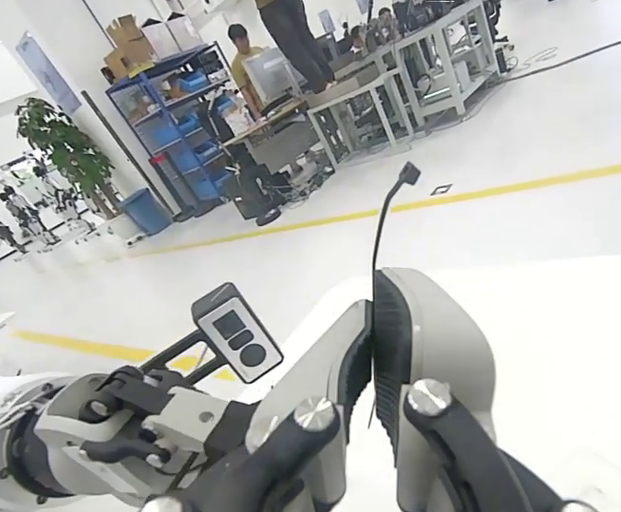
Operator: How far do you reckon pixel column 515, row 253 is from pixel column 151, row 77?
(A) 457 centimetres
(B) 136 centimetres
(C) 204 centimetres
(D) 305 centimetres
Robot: (A) 457 centimetres
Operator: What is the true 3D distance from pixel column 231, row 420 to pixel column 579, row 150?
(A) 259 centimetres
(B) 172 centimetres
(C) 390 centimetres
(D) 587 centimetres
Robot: (A) 259 centimetres
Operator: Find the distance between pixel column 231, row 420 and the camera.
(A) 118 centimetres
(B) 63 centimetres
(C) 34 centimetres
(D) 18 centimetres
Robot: (D) 18 centimetres
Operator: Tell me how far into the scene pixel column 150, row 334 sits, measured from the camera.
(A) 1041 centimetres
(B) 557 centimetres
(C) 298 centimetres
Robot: (C) 298 centimetres
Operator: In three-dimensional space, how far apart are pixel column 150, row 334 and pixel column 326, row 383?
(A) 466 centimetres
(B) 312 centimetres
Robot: (B) 312 centimetres
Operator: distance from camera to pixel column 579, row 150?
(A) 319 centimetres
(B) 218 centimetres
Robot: (B) 218 centimetres
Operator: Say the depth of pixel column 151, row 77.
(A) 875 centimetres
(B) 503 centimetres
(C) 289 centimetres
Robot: (B) 503 centimetres
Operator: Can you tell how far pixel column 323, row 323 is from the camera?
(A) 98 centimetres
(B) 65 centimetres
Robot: (B) 65 centimetres
